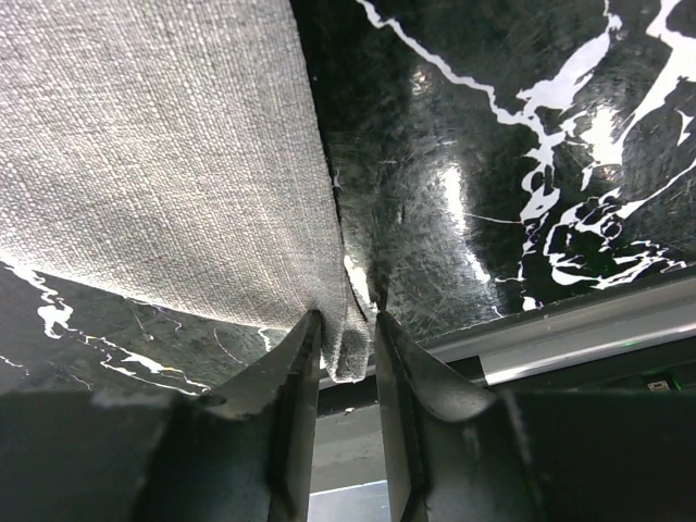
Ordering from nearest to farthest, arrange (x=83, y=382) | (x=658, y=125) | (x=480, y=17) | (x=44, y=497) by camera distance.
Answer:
(x=44, y=497)
(x=480, y=17)
(x=658, y=125)
(x=83, y=382)

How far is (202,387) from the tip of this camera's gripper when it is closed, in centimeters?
8.2

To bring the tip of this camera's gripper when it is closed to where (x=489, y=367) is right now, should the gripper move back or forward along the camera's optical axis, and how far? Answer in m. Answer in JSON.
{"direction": "forward", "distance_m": 0.046}

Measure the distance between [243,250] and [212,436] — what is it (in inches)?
3.13

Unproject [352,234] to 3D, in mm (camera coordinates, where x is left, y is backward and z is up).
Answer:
(0, -121, 9)

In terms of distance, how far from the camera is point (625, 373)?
7.20 inches

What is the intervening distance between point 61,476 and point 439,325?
0.141 metres

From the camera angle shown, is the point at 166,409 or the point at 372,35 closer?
the point at 166,409

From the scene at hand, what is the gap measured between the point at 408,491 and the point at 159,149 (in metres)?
0.086

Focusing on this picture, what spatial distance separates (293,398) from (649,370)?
0.551ft

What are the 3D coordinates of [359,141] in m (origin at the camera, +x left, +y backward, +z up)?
(-0.002, -0.099, 0.029)

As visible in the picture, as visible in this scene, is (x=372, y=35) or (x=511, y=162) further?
(x=511, y=162)

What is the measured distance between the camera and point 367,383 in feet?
0.688

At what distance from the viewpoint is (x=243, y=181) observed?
101mm

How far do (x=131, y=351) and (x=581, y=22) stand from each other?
0.171 metres

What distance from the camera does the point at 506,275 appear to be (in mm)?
140

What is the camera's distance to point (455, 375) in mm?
91

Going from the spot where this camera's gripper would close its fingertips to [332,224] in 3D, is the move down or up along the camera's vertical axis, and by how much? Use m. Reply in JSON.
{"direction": "up", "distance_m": 0.030}

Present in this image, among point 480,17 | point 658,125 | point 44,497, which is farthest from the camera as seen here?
point 658,125

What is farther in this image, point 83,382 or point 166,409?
point 83,382

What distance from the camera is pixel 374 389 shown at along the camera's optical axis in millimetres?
209

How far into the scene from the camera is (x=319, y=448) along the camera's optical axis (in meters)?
0.248

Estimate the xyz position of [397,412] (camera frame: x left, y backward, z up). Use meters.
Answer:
(-0.010, -0.094, -0.032)

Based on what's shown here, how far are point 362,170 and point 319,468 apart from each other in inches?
9.05

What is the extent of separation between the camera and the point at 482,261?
0.134 metres

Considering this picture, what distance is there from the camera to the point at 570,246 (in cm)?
13.1

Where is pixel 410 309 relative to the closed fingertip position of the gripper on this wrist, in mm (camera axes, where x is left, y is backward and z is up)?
(-22, -2, 4)
